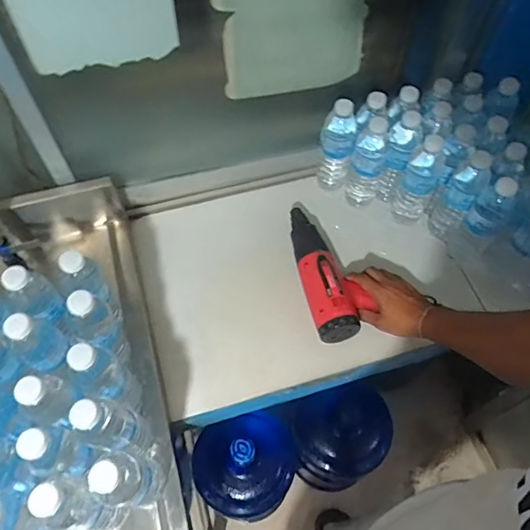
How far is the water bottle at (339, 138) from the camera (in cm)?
93.3
